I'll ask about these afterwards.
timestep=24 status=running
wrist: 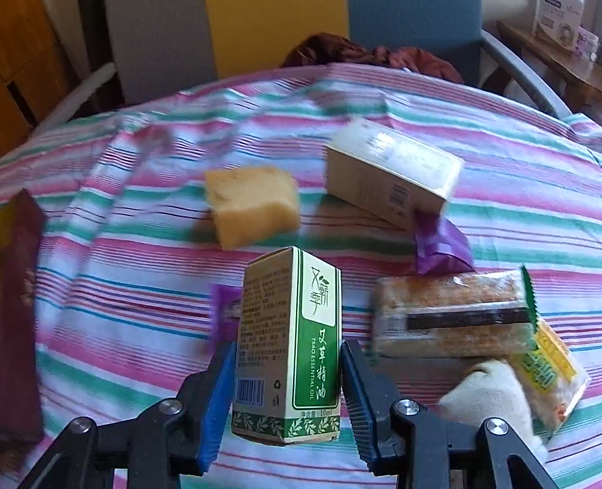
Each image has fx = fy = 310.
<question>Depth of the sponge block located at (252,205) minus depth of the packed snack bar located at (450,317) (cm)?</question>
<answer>5.8 cm behind.</answer>
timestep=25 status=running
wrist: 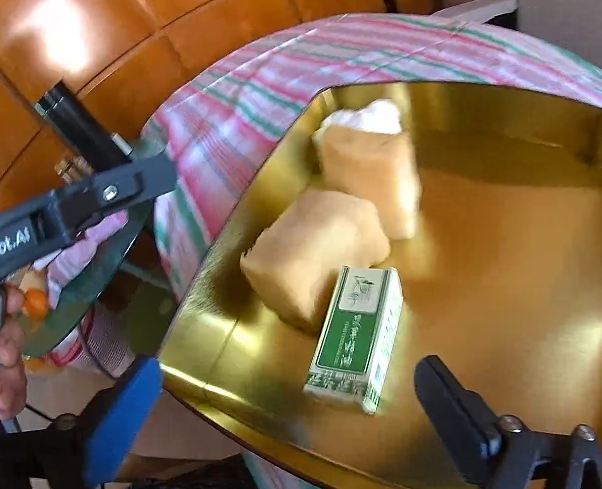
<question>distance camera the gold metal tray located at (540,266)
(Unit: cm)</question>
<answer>The depth is 14.9 cm.</answer>
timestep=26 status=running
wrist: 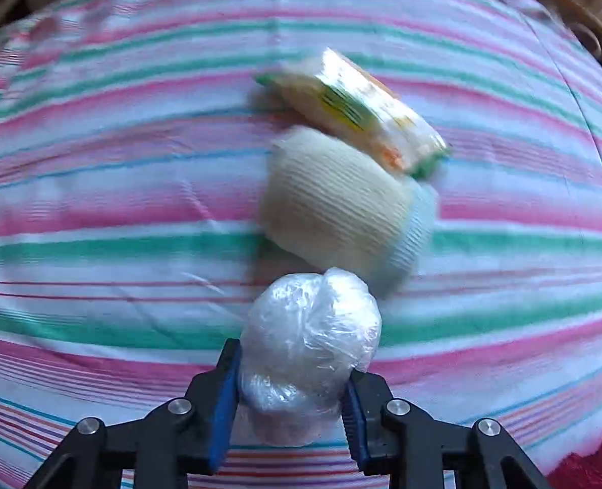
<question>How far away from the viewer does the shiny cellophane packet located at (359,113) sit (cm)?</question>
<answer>15.0 cm from the camera.</answer>
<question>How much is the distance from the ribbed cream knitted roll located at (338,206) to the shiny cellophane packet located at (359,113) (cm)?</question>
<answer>Close to 6.8 cm.</answer>
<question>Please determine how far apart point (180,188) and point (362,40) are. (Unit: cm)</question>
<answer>Roughly 17.6 cm in a straight line.</answer>
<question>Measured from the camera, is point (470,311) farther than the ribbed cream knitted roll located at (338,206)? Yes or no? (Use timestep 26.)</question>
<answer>yes</answer>
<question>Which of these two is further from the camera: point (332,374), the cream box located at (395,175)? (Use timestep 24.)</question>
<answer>I'd go with the cream box located at (395,175).</answer>
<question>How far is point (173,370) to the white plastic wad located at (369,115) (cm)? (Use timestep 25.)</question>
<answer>Around 22.5 cm, point to point.</answer>
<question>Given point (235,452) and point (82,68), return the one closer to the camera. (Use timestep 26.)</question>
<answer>The nearer one is point (235,452).</answer>
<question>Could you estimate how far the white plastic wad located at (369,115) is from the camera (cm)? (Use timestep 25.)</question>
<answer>About 22.6 cm.</answer>
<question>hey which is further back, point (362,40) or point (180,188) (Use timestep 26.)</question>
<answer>The more distant is point (362,40).</answer>
